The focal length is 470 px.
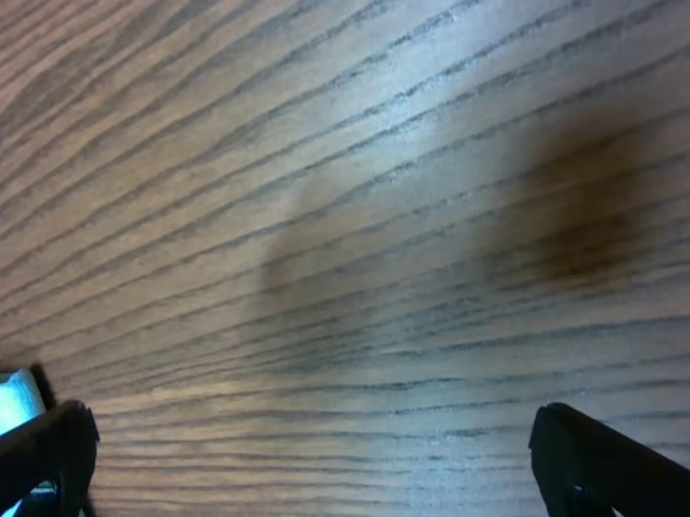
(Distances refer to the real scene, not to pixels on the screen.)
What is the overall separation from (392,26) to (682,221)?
3.26 inches

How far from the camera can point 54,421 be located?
7.8cm

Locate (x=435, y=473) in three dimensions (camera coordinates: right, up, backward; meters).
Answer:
(0.029, -0.069, -0.151)

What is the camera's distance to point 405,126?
0.123 meters

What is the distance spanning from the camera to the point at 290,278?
0.146 metres

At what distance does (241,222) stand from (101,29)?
0.074 metres

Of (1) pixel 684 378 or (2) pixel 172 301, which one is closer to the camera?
(1) pixel 684 378

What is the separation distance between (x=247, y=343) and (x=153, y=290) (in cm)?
3.9

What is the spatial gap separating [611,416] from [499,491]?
0.041 meters

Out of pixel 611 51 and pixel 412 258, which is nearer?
pixel 611 51

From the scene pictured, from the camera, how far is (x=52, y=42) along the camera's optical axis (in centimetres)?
14.4

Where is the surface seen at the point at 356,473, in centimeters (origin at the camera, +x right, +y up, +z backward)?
(0.4, -7.3, -16.0)

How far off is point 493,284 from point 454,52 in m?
0.060

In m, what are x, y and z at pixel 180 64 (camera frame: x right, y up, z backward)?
(-0.049, 0.058, -0.135)

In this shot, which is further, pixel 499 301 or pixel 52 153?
pixel 52 153

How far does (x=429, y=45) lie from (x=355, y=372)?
0.096 metres

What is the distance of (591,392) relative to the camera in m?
0.131

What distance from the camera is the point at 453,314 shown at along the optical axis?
13.5 cm

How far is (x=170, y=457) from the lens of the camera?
0.184 m

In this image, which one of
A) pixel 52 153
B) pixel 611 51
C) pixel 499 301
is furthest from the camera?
pixel 52 153

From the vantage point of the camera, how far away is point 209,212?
0.481ft

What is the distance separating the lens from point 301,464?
0.166m

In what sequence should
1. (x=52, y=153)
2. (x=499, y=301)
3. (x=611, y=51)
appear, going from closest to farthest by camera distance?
1. (x=611, y=51)
2. (x=499, y=301)
3. (x=52, y=153)
